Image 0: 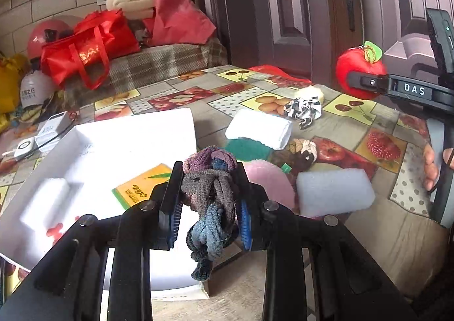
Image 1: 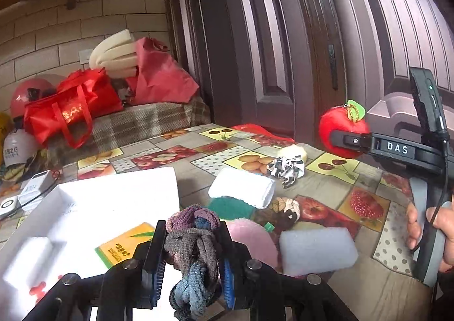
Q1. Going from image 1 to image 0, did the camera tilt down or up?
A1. down

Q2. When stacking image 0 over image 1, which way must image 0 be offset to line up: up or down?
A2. down

